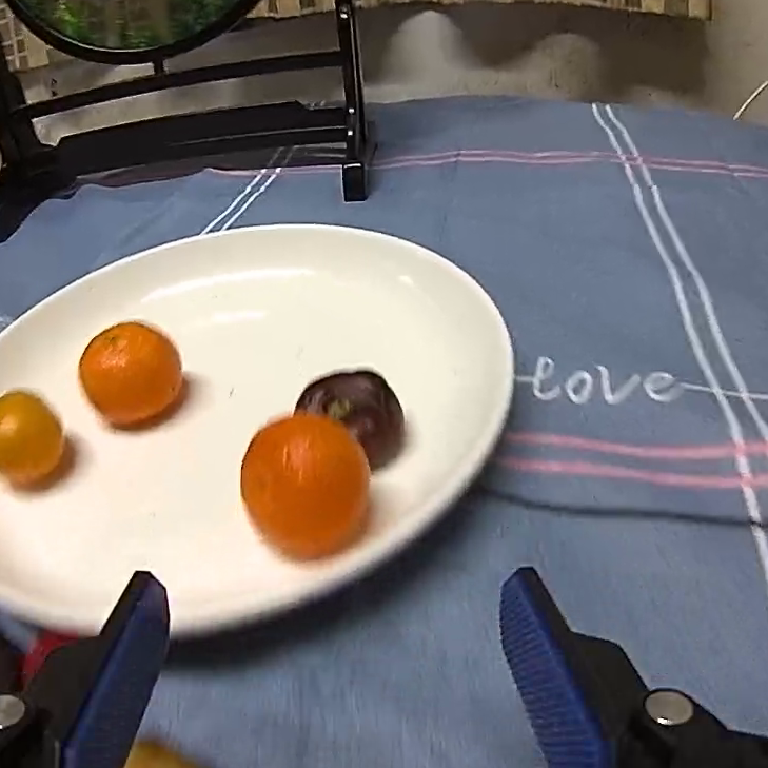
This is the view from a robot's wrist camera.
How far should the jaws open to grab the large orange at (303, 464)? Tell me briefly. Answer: About 4.2 centimetres across.
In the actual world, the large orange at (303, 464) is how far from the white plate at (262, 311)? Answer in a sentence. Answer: It's about 15.9 centimetres.
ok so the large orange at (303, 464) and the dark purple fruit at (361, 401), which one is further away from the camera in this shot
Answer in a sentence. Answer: The dark purple fruit is farther.
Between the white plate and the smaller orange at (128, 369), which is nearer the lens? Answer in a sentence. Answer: I'd say the smaller orange.
